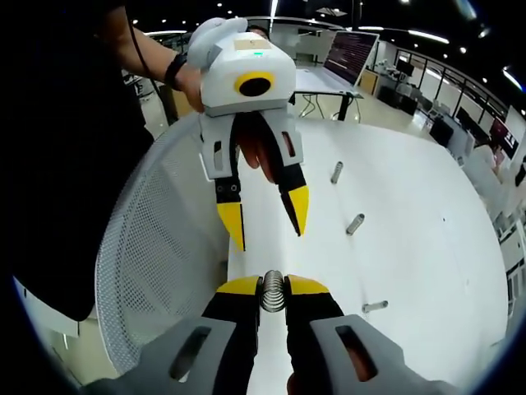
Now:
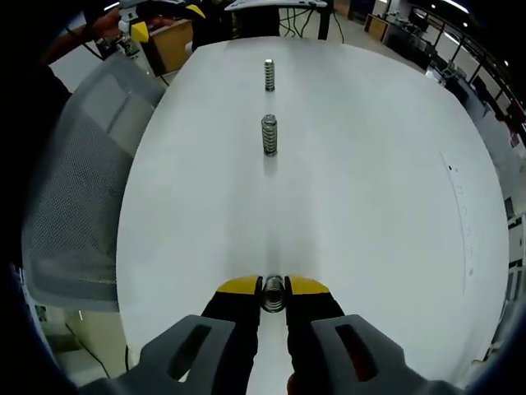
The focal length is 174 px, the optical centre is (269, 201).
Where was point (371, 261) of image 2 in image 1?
[407, 286]
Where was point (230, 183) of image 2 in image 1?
[330, 254]
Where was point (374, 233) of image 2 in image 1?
[405, 271]
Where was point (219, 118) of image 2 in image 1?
hidden
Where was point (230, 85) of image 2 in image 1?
hidden
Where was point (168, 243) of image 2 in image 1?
hidden
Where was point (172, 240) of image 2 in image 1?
hidden
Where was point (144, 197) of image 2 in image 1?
[258, 266]
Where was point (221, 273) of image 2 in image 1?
hidden
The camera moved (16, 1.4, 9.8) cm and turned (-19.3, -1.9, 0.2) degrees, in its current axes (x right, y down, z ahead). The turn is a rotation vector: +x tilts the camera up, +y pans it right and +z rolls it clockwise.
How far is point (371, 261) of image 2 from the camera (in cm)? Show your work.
In image 1: (407, 286)
Lens distortion: too large to triangulate
Estimated depth ≈ 16.0 cm
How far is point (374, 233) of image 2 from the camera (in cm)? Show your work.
In image 1: (405, 271)
Lens distortion: too large to triangulate
Estimated depth ≈ 17.0 cm
